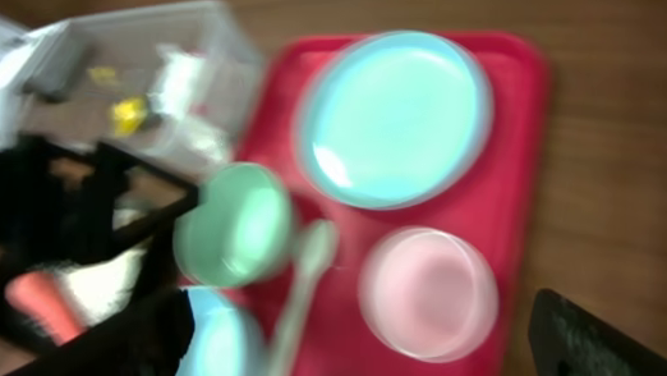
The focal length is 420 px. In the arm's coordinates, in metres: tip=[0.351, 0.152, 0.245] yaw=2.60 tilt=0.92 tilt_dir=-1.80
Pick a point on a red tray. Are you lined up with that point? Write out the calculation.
Red tray: at (478, 211)
Spot straight below the gripper: (480, 333)
Offset right in the image ≈ 0.007 m
Offset up in the image ≈ 0.094 m
Image right, in the arm's axes = (cos(yaw), sin(yaw)) = (cos(2.60), sin(2.60)) = (-0.857, 0.516)
Image up, in the arm's axes = (-sin(yaw), cos(yaw)) = (-0.516, -0.857)
Move = offset right · image right + offset up · image up = 0.007 · (-0.857, 0.516) + 0.094 · (-0.516, -0.857) = (-0.055, -0.077) m
New position = tip + move = (0.351, 0.152) + (-0.055, -0.077) = (0.296, 0.075) m
Length of the move = √((-0.055)² + (-0.077)²) = 0.095 m
Lined up (within 0.02 m)? 0.095 ≥ 0.02, so no
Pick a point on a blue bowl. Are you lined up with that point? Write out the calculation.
Blue bowl: at (392, 123)
Spot straight below the gripper: (480, 333)
Offset right in the image ≈ -0.064 m
Offset up in the image ≈ 0.190 m
Image right, in the arm's axes = (cos(yaw), sin(yaw)) = (cos(2.60), sin(2.60)) = (-0.857, 0.516)
Image up, in the arm's axes = (-sin(yaw), cos(yaw)) = (-0.516, -0.857)
Move = offset right · image right + offset up · image up = -0.064 · (-0.857, 0.516) + 0.190 · (-0.516, -0.857) = (-0.043, -0.196) m
New position = tip + move = (0.351, 0.152) + (-0.043, -0.196) = (0.308, -0.044) m
Length of the move = √((-0.043)² + (-0.196)²) = 0.201 m
Lined up (within 0.02 m)? 0.201 ≥ 0.02, so no
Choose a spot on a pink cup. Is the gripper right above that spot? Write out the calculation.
Pink cup: at (429, 297)
Spot straight below the gripper: (480, 333)
Offset right in the image ≈ -0.038 m
Offset up in the image ≈ 0.027 m
Image right, in the arm's axes = (cos(yaw), sin(yaw)) = (cos(2.60), sin(2.60)) = (-0.857, 0.516)
Image up, in the arm's axes = (-sin(yaw), cos(yaw)) = (-0.516, -0.857)
Move = offset right · image right + offset up · image up = -0.038 · (-0.857, 0.516) + 0.027 · (-0.516, -0.857) = (0.019, -0.043) m
New position = tip + move = (0.351, 0.152) + (0.019, -0.043) = (0.370, 0.109) m
Length of the move = √(0.019² + (-0.043)²) = 0.047 m
Lined up (within 0.02 m)? 0.047 ≥ 0.02, so no
